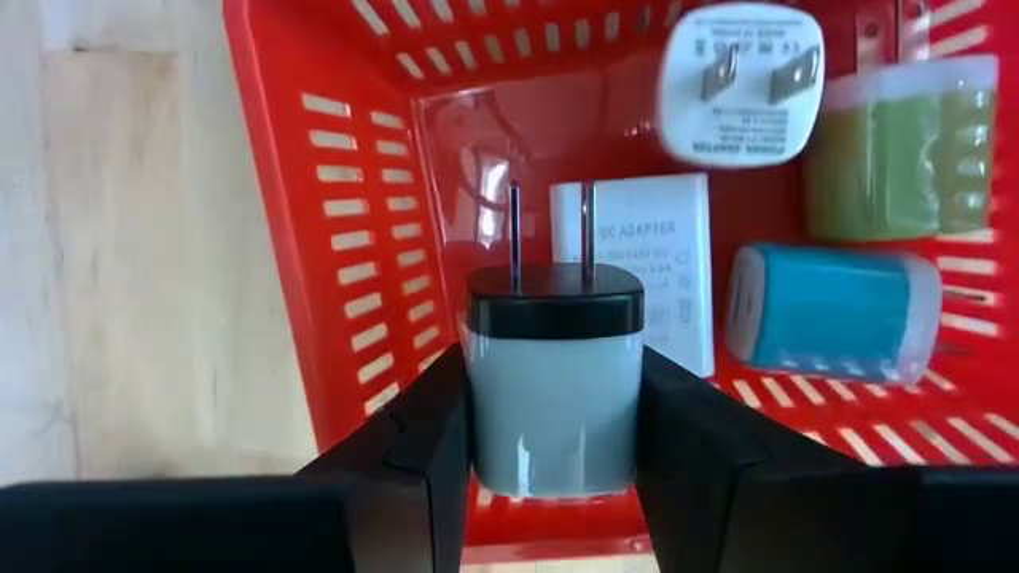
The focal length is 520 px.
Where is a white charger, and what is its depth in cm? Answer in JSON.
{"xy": [741, 78], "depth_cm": 9.8}
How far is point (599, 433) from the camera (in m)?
0.083
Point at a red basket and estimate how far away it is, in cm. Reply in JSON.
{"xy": [419, 97], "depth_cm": 14.1}
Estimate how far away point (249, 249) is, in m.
0.158
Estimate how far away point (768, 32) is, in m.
0.096
